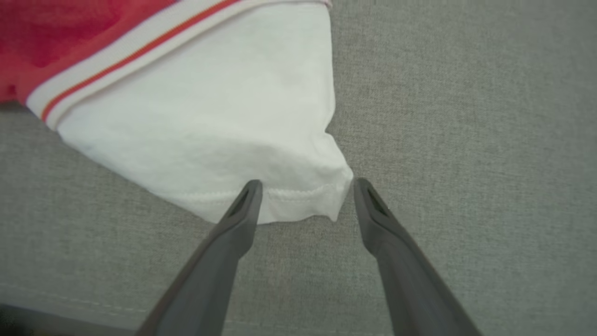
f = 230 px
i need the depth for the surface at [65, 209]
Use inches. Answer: 4.2 in
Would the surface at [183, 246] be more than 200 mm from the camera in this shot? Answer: No
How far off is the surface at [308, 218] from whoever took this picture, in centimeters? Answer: 11.3 cm
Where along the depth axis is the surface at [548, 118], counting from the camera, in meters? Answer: 0.137 m
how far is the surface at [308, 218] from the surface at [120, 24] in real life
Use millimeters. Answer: 127 mm
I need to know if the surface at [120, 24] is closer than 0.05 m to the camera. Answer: No
